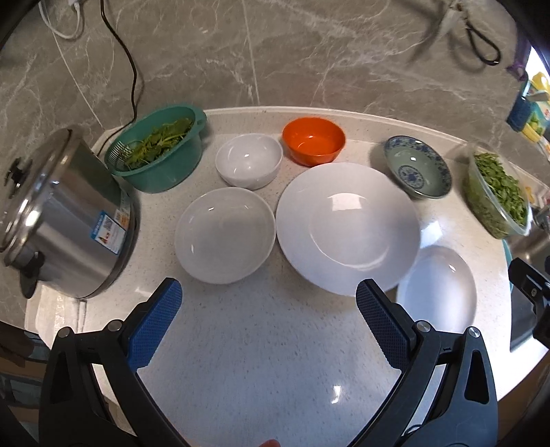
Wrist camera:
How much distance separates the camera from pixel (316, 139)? Approximately 38.3cm.
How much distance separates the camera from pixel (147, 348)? Approximately 6.7cm.
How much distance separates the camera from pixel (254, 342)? Approximately 24.9cm.
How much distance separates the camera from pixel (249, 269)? Approximately 29.0cm.
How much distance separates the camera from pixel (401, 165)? Approximately 33.9cm.
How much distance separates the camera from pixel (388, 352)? Approximately 6.8cm.
